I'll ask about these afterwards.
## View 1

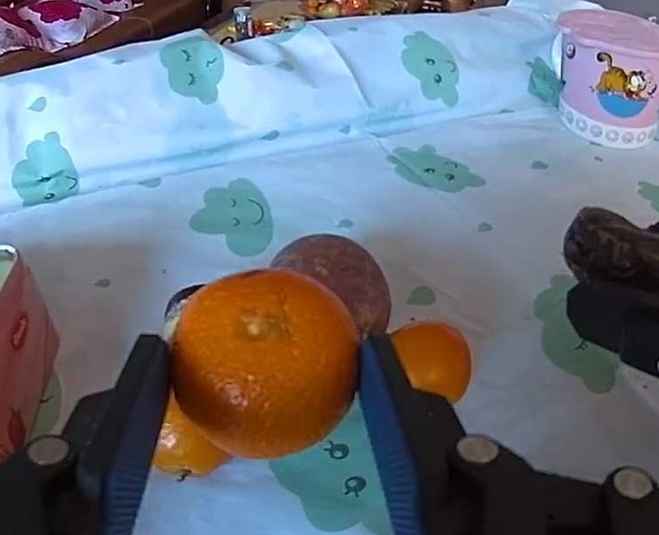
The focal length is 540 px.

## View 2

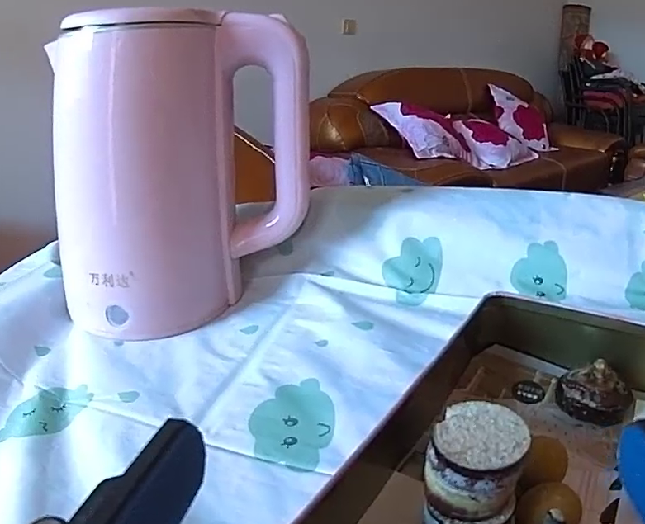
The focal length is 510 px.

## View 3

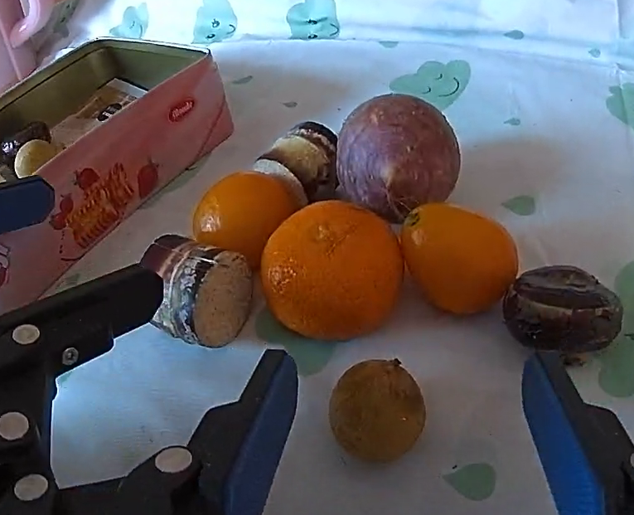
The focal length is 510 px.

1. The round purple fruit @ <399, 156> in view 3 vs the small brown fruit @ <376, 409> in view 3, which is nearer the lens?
The small brown fruit
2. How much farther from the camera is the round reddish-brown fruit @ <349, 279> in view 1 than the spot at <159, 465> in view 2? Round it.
0.09 m
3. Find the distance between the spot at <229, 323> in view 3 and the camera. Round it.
Roughly 0.17 m
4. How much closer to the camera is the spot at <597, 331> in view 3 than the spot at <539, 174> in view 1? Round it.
0.20 m
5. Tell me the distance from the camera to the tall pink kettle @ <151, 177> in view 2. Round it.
Roughly 0.31 m
